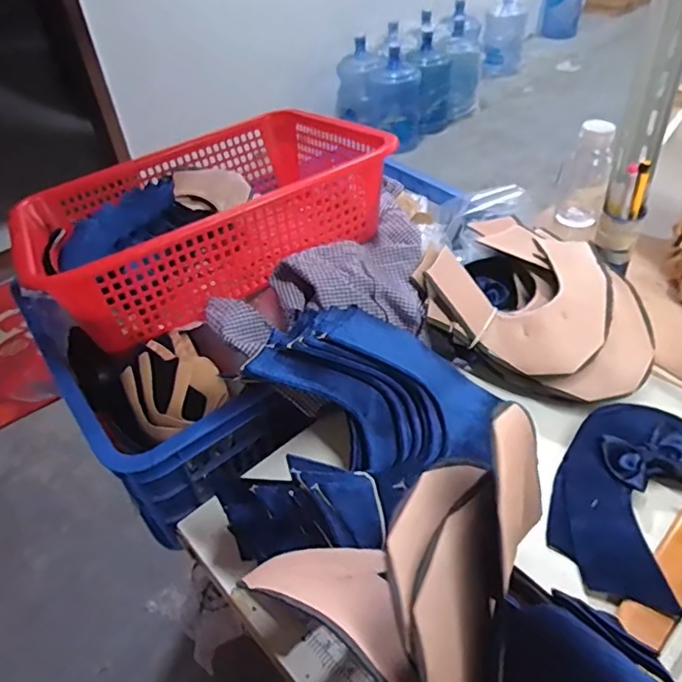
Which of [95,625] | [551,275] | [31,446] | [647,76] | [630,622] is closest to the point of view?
[630,622]

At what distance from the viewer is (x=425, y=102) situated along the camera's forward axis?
2.495m

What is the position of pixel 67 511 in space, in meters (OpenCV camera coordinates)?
(-0.656, 0.406, 1.343)

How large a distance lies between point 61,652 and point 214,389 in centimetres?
92.7

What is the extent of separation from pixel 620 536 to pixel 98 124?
2189 millimetres

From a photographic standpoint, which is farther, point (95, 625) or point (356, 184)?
point (95, 625)

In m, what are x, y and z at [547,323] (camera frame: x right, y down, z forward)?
(0.216, -0.019, 0.589)

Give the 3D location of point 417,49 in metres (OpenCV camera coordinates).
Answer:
(0.333, -1.280, 2.403)

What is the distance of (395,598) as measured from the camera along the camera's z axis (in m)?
0.276

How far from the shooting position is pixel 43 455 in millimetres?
1434

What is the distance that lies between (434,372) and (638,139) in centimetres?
32.2

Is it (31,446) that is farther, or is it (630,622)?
(31,446)

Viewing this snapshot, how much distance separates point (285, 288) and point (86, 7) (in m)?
1.554

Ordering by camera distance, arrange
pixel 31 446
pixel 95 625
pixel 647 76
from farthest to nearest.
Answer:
pixel 31 446
pixel 95 625
pixel 647 76

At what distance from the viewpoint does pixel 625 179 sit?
1.903 ft

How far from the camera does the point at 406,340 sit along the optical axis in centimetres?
59.1

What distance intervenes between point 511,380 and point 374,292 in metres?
0.176

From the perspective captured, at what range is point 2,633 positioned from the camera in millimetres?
1165

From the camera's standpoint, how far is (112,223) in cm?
62.1

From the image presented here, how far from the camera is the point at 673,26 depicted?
0.509 meters

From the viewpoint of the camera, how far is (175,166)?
29.82 inches

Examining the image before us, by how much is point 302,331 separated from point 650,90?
419 mm

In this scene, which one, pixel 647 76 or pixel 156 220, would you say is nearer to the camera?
pixel 647 76
